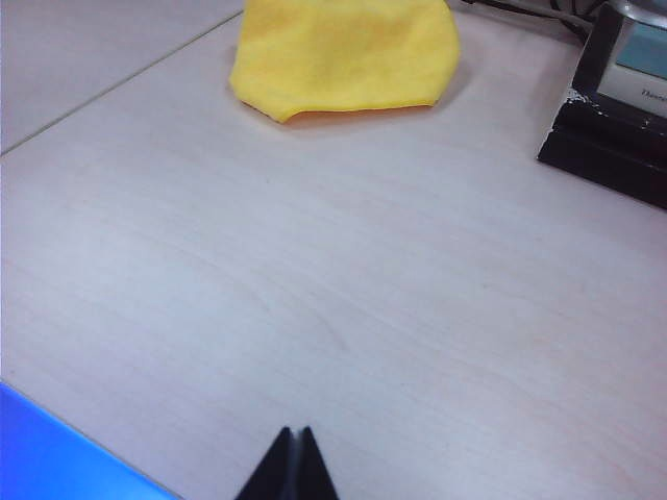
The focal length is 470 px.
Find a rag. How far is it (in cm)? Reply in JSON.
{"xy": [346, 54], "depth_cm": 39.6}
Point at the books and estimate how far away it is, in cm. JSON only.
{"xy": [615, 104], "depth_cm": 34.6}
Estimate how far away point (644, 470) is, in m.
0.224
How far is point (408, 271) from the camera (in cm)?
28.8
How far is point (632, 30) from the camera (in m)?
0.328
